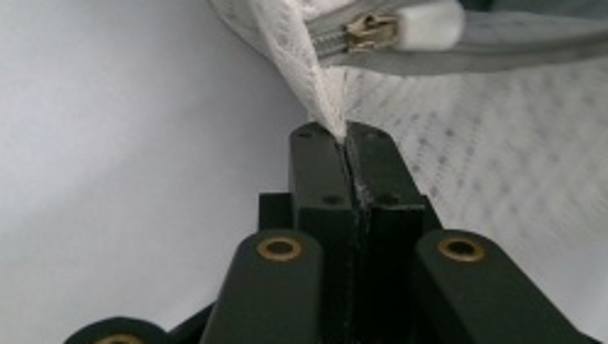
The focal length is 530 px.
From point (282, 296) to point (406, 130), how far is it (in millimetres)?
96

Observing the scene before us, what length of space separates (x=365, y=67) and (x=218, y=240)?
0.187 ft

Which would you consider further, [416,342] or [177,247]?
[177,247]

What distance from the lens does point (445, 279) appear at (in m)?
0.068

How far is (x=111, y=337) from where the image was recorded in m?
0.060

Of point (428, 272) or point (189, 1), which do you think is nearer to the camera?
point (428, 272)

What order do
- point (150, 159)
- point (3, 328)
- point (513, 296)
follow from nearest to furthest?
point (513, 296), point (3, 328), point (150, 159)

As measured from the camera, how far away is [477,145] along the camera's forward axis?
15.8cm

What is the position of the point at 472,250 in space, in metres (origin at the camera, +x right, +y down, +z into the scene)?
(0.024, 0.011, 0.076)

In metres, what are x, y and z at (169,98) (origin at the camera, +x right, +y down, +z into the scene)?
(-0.032, -0.017, 0.123)

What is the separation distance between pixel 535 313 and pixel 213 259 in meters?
0.070

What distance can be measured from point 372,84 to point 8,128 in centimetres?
8.7

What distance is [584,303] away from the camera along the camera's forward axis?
161 mm

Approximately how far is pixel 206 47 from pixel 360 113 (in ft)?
0.145

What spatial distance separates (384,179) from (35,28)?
0.274 feet

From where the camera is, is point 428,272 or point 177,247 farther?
point 177,247

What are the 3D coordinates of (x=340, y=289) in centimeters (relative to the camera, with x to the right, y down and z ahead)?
(0.6, 1.8, 8.3)

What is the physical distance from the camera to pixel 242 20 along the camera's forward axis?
0.417 feet

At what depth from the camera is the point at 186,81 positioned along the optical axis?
12.7 centimetres

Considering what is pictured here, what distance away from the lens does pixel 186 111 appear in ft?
0.407

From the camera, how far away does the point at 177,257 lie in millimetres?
112

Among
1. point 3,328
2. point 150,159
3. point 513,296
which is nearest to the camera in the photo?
point 513,296

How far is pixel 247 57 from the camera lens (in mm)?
133
